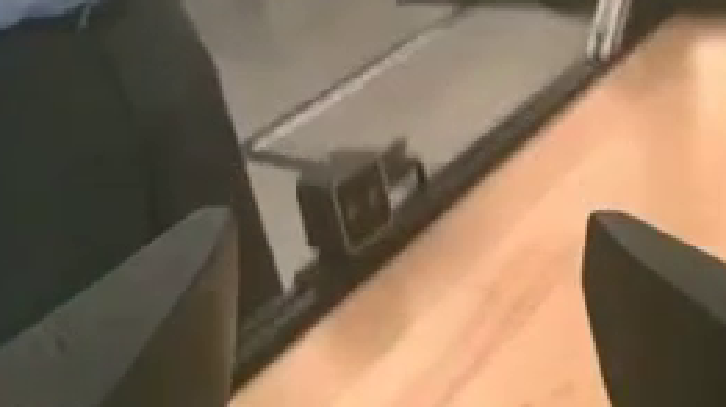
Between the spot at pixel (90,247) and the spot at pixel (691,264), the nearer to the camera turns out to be the spot at pixel (691,264).
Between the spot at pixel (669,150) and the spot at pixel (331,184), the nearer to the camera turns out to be the spot at pixel (331,184).
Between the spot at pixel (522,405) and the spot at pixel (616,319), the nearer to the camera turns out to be the spot at pixel (616,319).
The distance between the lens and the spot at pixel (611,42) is 29 inches.
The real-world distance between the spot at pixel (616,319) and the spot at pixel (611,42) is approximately 26 inches.
